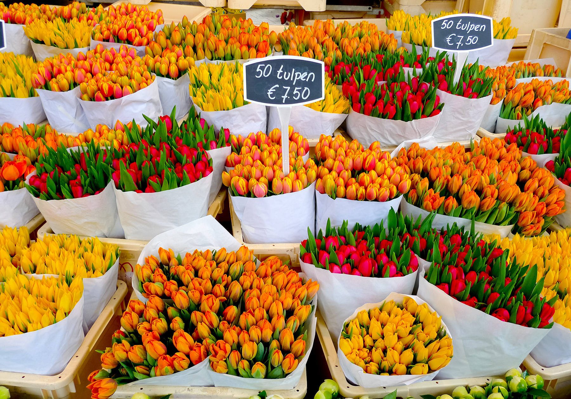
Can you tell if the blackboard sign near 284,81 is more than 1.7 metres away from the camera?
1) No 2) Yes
1) No
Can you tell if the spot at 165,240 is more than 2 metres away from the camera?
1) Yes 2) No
2) No
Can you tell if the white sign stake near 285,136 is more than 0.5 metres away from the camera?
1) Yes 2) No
1) Yes
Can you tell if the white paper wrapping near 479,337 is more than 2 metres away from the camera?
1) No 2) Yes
1) No
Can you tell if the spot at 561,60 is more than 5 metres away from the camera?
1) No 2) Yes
1) No
